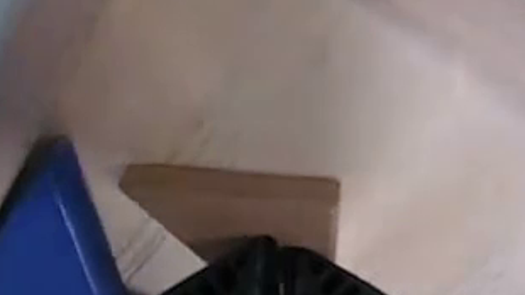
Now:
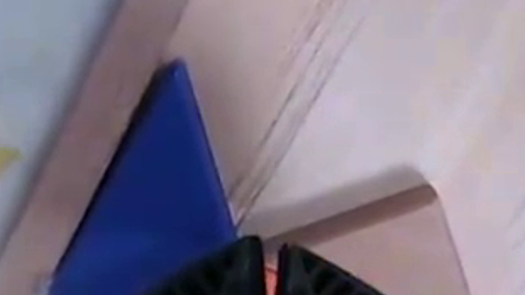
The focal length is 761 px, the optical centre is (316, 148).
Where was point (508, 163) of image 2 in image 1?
[402, 277]
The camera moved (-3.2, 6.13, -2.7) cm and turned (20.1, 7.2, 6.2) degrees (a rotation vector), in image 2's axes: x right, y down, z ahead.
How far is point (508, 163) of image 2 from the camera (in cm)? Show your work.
Match in image 1: (402, 277)
Lens distortion: small
Without the rotation = (402, 277) rotated by (-20.1, -7.2, -6.2) degrees = (341, 573)
Shift in y = 573 - 163 = 410 px
Pixels from centre = 573 - 148 = 425 px
Depth = (focal length * move down - pixels from centre * move ahead) / shift = (761 * 6.13 - 425 * (-2.7)) / 410 = (4664.93 - (-1147.5)) / 410 = 5812.43 / 410 = 14.2 cm
